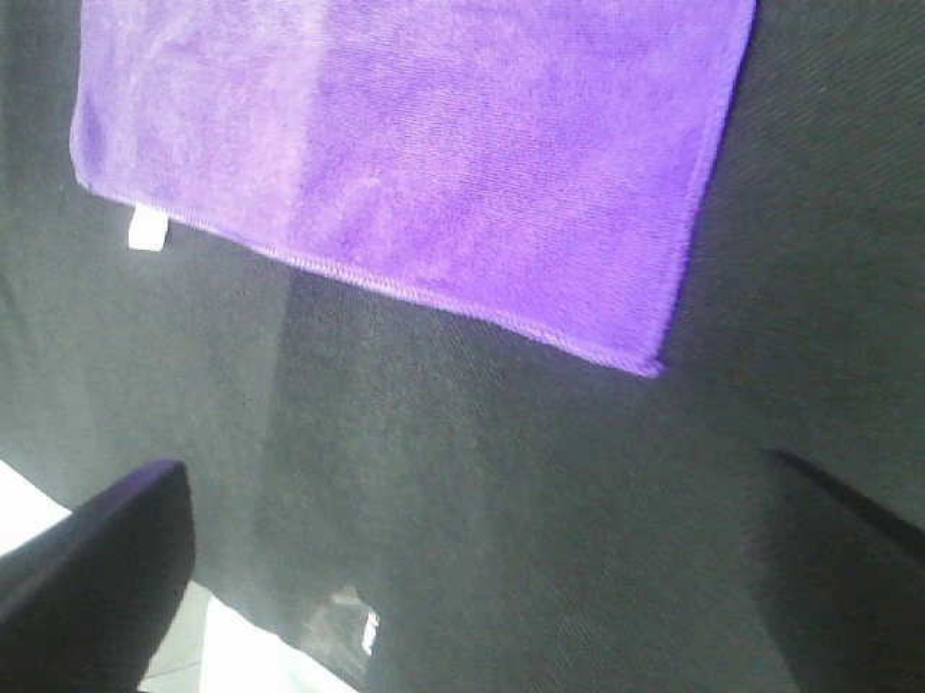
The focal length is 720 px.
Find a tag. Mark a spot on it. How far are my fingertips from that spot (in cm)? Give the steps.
Where the fingertips would meet: pixel (463, 509), depth ≈ 12.0 cm
Tag: pixel (146, 227), depth ≈ 35.2 cm
Forward = object depth - fingertip depth = 35.2 - 12.0 = 23.2 cm
Right of the fingertips ≈ -15.3 cm
Down from the fingertips ≈ -7.7 cm
Distance = √(forward² + right² + down²) = √(23.2² + (-15.3)² + (-7.7)²) = 28.8 cm
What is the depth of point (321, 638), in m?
0.331
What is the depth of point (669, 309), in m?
0.225
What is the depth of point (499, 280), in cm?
25.4
